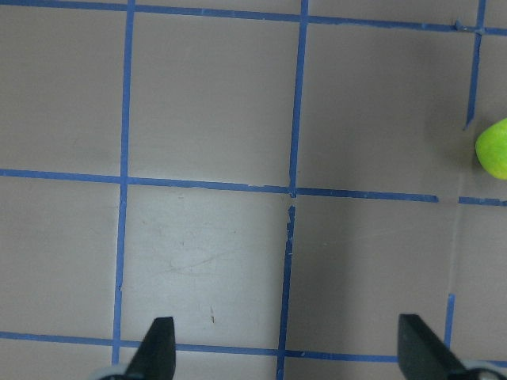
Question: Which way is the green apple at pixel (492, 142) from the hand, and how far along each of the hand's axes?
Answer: 29.0 cm right; 8.5 cm up; 32.6 cm forward

